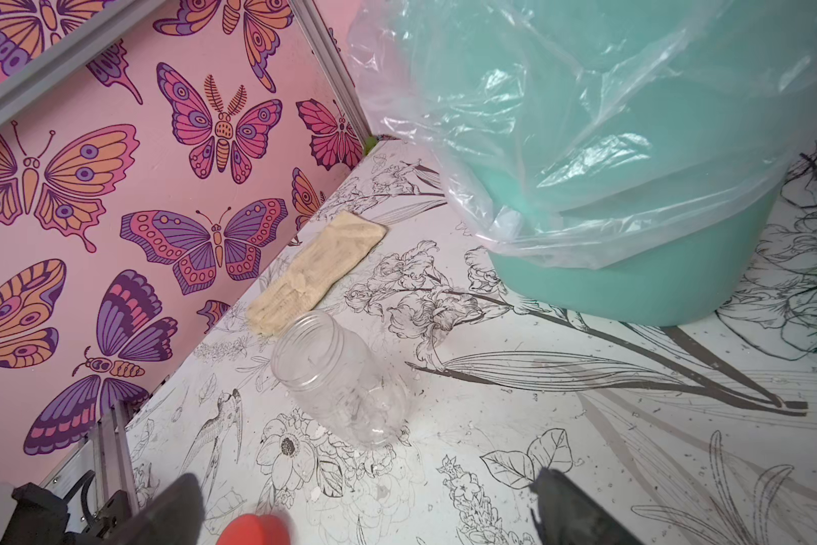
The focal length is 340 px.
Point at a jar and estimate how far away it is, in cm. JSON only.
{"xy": [343, 387], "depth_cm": 26.2}
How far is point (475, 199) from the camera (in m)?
0.231
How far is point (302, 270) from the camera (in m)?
0.565
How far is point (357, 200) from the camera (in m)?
0.638
